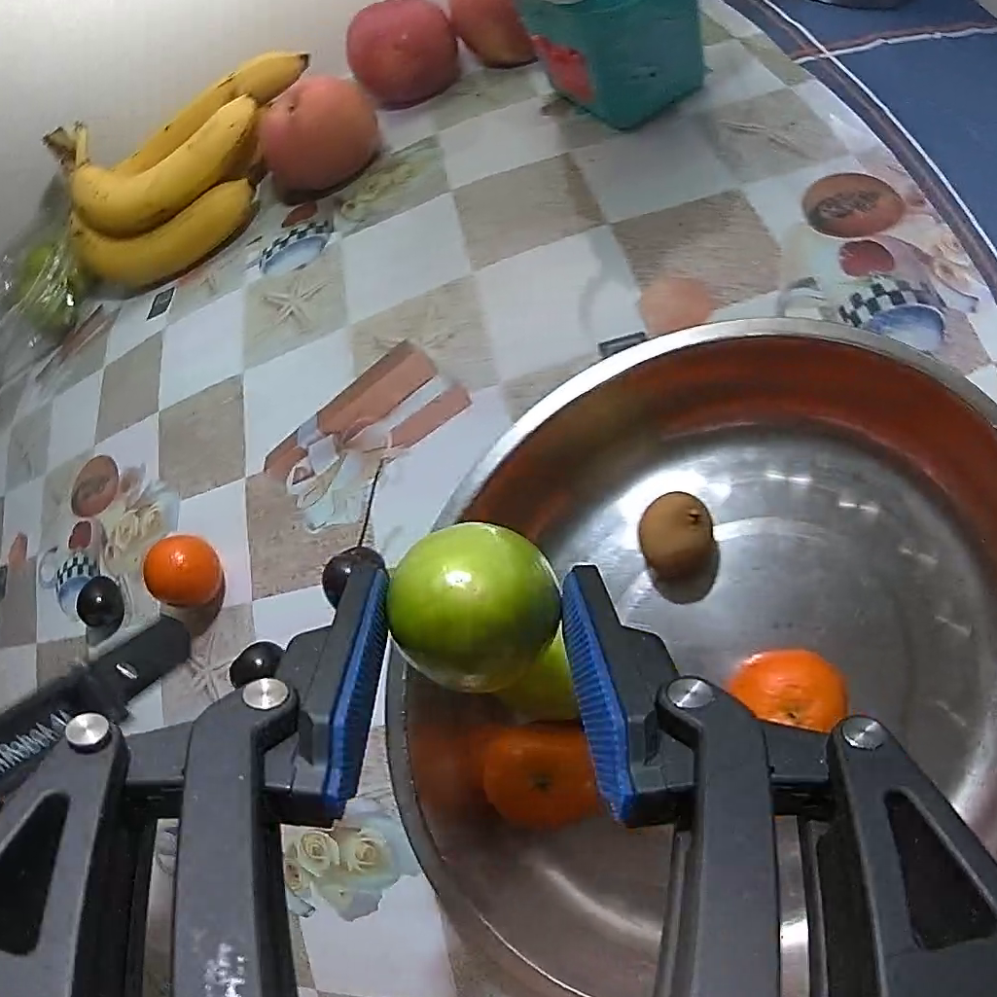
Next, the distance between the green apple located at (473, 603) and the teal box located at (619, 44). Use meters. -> 0.257 meters
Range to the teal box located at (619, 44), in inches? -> 9.1 inches
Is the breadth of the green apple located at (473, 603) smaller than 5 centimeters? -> yes
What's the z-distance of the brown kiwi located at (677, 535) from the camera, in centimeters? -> 17.6 centimeters
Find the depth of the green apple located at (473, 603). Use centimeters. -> 10.5 centimeters
